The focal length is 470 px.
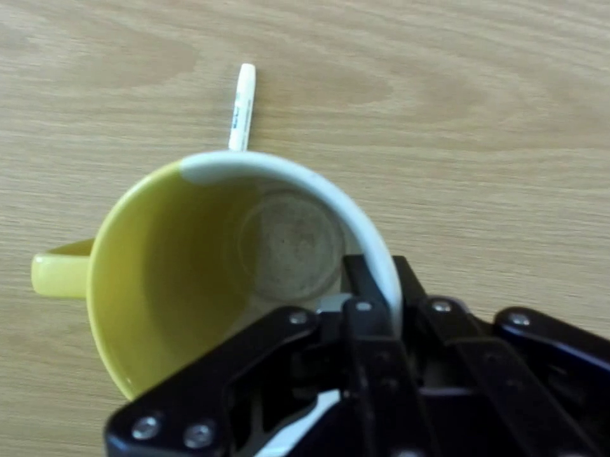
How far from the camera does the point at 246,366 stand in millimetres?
100

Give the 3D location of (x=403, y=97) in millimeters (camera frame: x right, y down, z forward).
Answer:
(66, -88, 316)

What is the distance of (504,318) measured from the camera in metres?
0.122

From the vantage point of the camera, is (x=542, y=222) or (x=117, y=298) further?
(x=542, y=222)

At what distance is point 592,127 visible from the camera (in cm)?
32.9

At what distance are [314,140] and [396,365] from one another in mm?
244

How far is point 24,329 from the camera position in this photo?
35.7 cm

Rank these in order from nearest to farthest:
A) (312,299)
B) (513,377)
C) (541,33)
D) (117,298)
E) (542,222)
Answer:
(513,377), (117,298), (312,299), (541,33), (542,222)

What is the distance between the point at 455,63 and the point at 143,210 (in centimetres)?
24.0

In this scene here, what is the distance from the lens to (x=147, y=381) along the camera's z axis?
0.162 meters

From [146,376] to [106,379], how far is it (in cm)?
24.8

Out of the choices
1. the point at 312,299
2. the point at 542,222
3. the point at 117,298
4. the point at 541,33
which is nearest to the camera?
the point at 117,298

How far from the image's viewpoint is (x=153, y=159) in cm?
32.1

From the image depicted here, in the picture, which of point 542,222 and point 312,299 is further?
point 542,222

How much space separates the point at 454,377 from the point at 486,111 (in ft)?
0.858

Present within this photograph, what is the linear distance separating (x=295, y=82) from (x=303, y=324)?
0.745 ft

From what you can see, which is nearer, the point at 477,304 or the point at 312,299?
the point at 312,299

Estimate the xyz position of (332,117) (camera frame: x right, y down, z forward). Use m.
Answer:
(0.019, -0.075, 0.318)

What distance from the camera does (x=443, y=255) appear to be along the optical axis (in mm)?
355

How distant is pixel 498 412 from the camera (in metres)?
0.083

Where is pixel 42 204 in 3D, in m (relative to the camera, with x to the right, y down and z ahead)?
(-0.186, -0.017, 0.327)

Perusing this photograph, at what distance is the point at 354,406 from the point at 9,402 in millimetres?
396

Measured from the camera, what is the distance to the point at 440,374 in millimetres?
112
